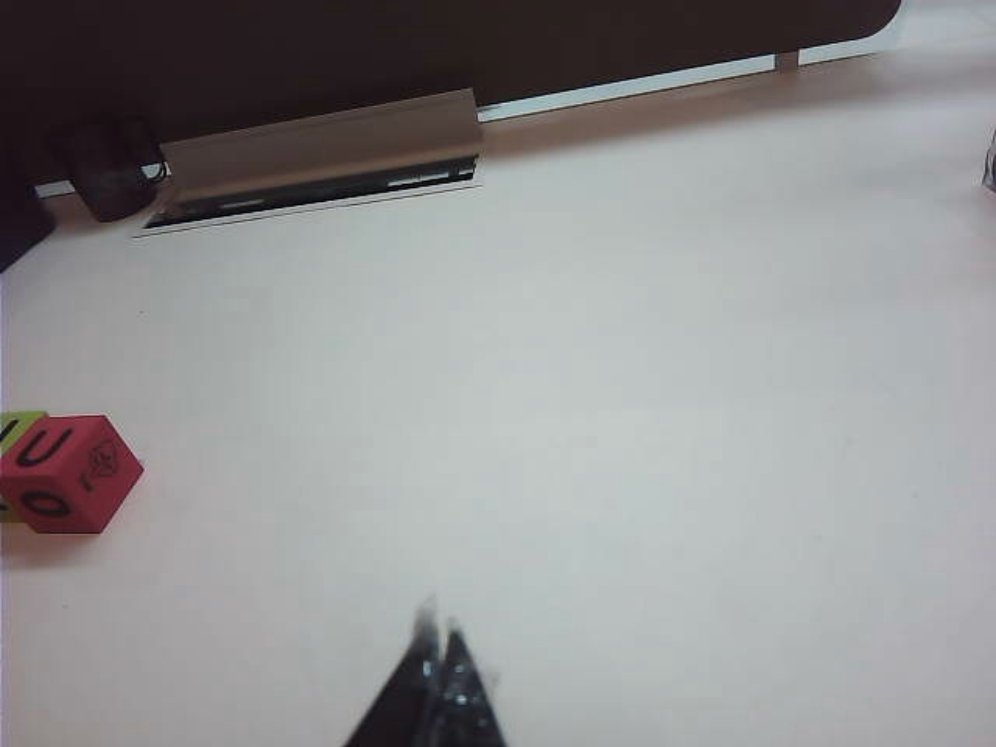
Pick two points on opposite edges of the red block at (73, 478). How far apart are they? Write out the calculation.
True size ≈ 7.2 cm
Edge pixels: (28, 431), (110, 517)
Size in the image = √((110 − 28)² + (517 − 431)²) = 119 px
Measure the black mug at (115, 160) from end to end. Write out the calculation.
True size ≈ 10.1 cm
Edge pixels: (72, 182), (156, 140)
Size in the image = √((156 − 72)² + (182 − 140)²) = 94 px
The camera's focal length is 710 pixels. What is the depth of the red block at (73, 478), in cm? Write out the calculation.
Distance = focal length × true size ÷ size in the image = 710 × 7.2 ÷ 119 = 43.0 cm
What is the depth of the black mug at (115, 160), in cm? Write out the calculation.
Distance = focal length × true size ÷ size in the image = 710 × 10.1 ÷ 94 = 76.3 cm
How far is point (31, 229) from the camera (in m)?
0.80
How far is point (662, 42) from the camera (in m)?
0.71
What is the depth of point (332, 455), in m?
0.44
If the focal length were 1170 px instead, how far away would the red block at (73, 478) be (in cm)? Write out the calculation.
Distance = focal length × true size ÷ size in the image = 1170 × 7.2 ÷ 119 = 70.8 cm
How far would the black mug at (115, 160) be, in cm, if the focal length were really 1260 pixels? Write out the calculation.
Distance = focal length × true size ÷ size in the image = 1260 × 10.1 ÷ 94 = 135.4 cm
